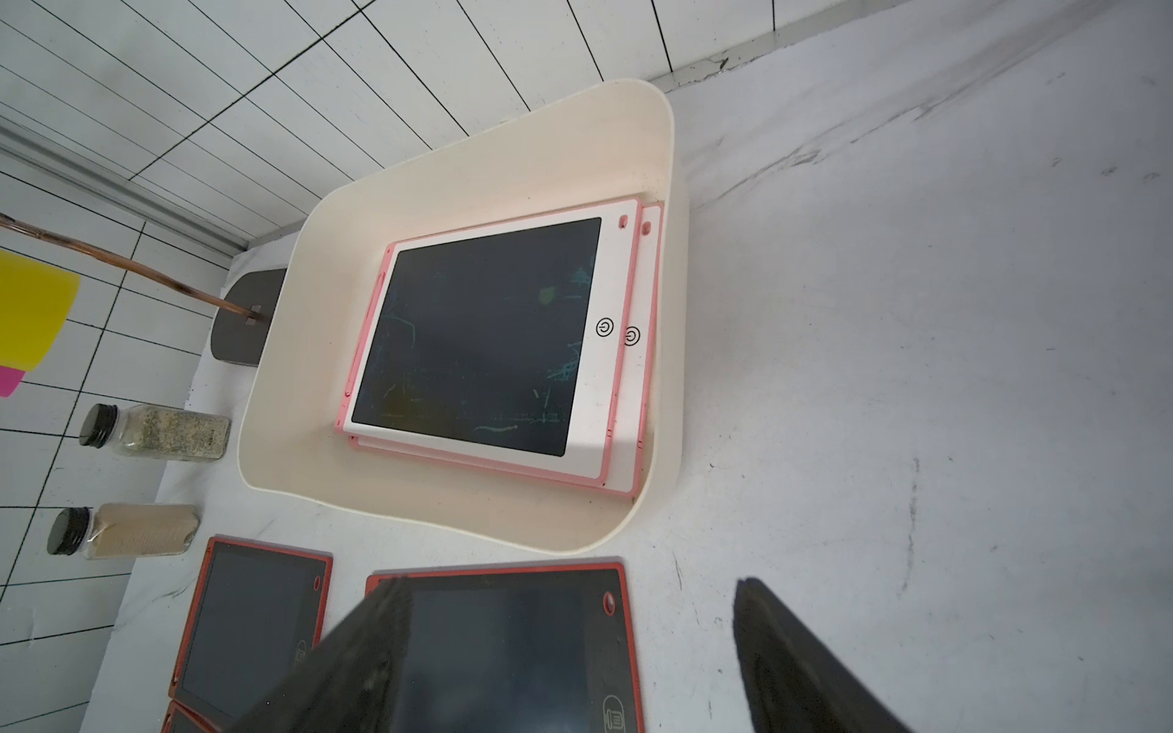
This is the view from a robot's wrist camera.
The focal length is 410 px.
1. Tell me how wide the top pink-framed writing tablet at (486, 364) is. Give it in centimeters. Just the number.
18.8
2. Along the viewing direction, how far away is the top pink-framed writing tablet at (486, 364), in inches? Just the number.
12.5
